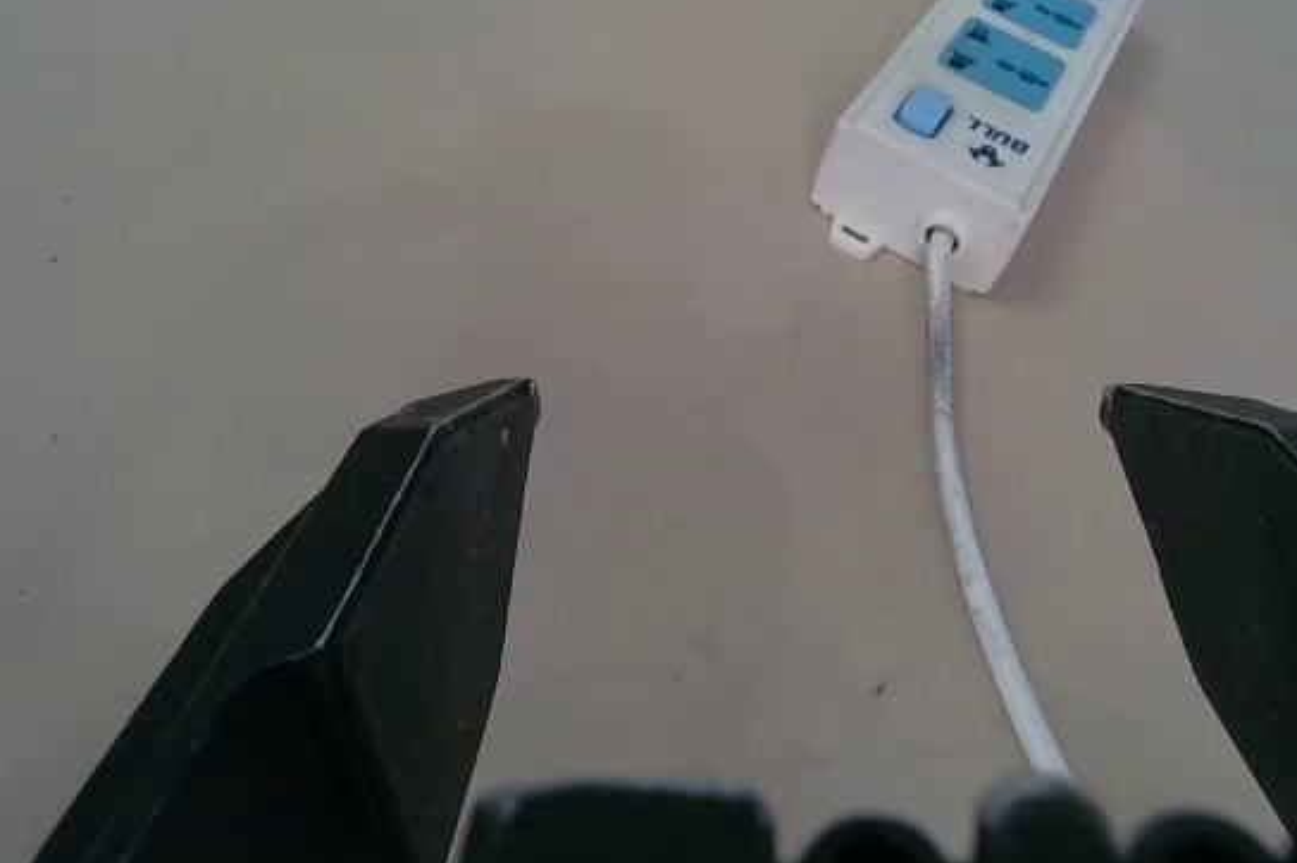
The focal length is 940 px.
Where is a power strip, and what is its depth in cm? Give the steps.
Location: (957, 139)
Edges: (896, 53), (1070, 141)
Apparent size = sqrt((1070 - 896)^2 + (141 - 53)^2) = 195 px
True size ≈ 5.1 cm
Distance from the camera = focal length * true size / apparent size = 940 * 5.1 / 195 = 24.6 cm
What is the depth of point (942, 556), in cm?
20.5
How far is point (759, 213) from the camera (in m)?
0.25
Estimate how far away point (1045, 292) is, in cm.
25.7
